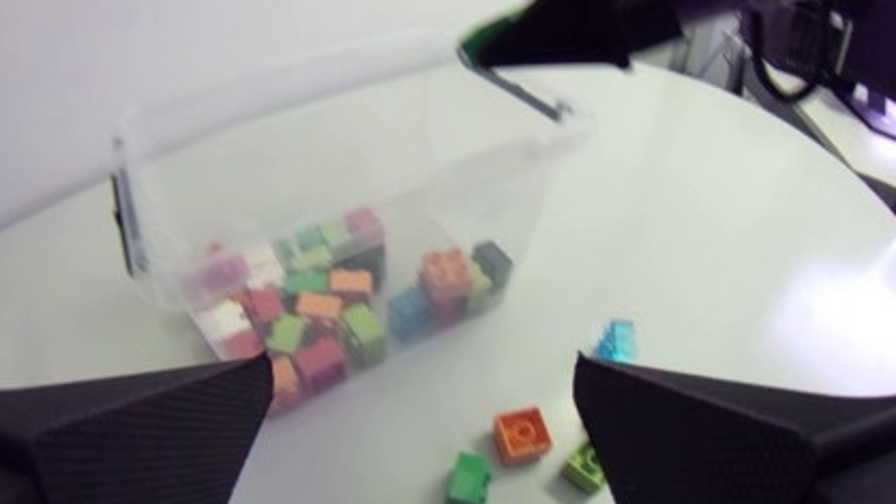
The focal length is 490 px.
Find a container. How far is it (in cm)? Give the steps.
Pixel: (329, 185)
Edge pixels: (317, 59), (405, 342)
Apparent size = √((405 - 317)² + (342 - 59)²) = 296 px
True size ≈ 22.5 cm
Distance from the camera = focal length · true size / apparent size = 490 · 22.5 / 296 = 37.2 cm
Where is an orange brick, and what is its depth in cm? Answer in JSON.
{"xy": [519, 427], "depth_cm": 30.4}
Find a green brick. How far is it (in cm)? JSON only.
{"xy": [468, 485], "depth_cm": 26.3}
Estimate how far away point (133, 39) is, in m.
0.456
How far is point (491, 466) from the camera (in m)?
0.303
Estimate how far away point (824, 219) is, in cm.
53.4
